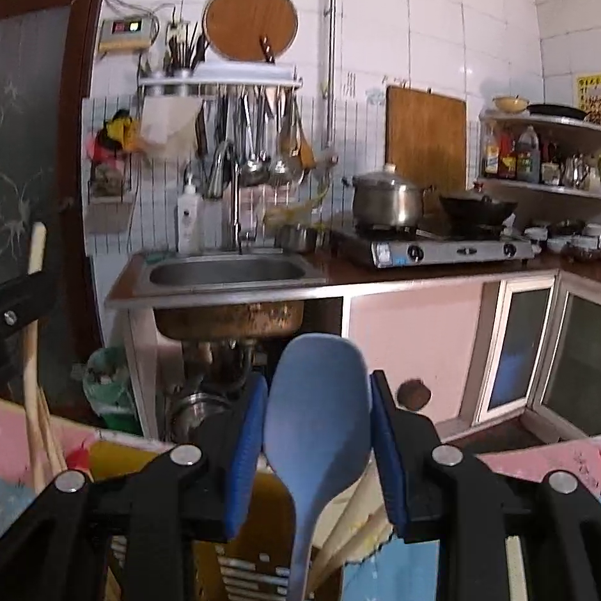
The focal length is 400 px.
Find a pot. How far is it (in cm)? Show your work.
Pixel: (389, 200)
Edges: (354, 196), (422, 196)
Apparent size = 422 - 354 = 68 px
True size ≈ 22.4 cm
Depth = focal length · true size / apparent size = 400 · 22.4 / 68 = 131.8 cm
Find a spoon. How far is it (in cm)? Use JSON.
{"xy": [318, 405], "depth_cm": 11.0}
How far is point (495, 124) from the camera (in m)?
1.694
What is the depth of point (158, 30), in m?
1.166
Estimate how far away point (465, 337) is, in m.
1.321
